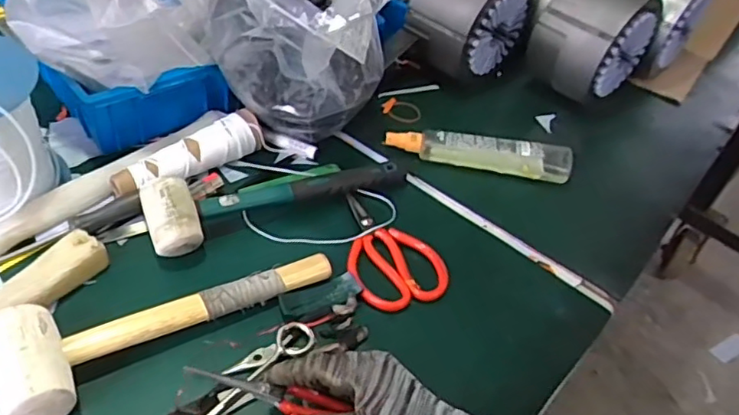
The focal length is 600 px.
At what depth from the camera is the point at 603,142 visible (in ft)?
2.553

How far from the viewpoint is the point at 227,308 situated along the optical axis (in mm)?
513

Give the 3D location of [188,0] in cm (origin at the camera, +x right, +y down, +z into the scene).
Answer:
(-21.2, -24.2, 69.0)

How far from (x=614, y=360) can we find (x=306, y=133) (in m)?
1.087

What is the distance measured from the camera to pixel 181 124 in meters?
0.690

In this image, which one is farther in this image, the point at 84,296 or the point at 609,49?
the point at 609,49

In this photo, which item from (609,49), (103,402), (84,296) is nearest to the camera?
(103,402)

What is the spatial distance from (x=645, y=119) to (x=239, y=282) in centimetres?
62.6

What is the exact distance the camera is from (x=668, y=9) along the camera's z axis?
2.831 feet

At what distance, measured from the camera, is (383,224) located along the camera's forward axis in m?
0.620

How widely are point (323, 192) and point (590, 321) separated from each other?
0.293 metres

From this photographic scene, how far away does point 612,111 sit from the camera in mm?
836

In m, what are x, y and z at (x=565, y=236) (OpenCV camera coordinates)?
(0.214, 0.032, 0.667)

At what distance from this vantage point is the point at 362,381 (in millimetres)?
434

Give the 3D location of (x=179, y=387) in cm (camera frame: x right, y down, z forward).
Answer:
(-15.3, 14.5, 46.6)

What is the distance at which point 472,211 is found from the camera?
0.676m

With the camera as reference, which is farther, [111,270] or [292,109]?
[292,109]

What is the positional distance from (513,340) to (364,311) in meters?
0.143

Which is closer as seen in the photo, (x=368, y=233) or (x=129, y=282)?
(x=129, y=282)

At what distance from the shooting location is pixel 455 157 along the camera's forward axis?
0.708 meters

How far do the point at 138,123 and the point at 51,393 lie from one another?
337mm

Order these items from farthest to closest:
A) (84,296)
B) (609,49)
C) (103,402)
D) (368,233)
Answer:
(609,49)
(368,233)
(84,296)
(103,402)

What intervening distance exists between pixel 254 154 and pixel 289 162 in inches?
1.65
